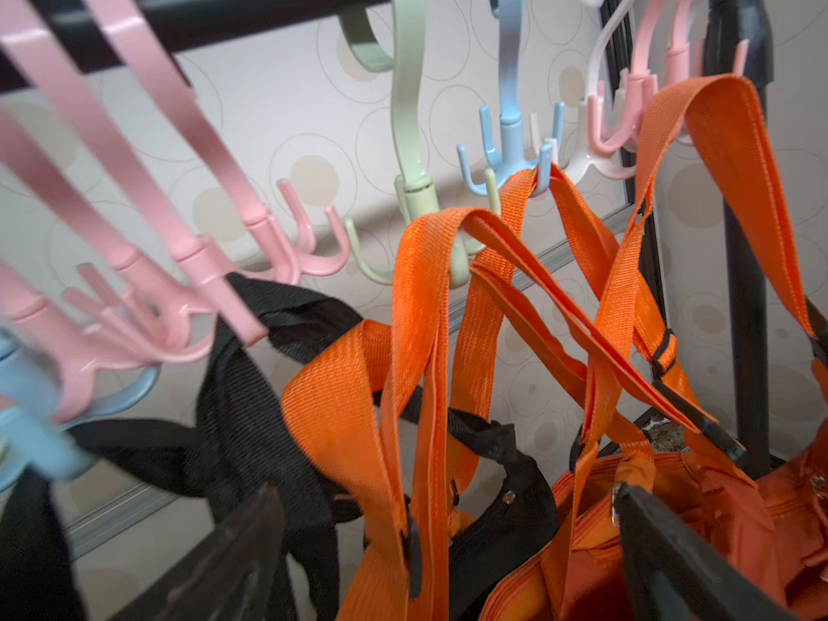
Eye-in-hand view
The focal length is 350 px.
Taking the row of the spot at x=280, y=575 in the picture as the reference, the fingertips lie above it.
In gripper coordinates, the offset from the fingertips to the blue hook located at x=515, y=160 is 36 millimeters to the right, 71 millimeters up and 138 millimeters forward.
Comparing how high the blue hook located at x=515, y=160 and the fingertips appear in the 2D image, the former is higher.
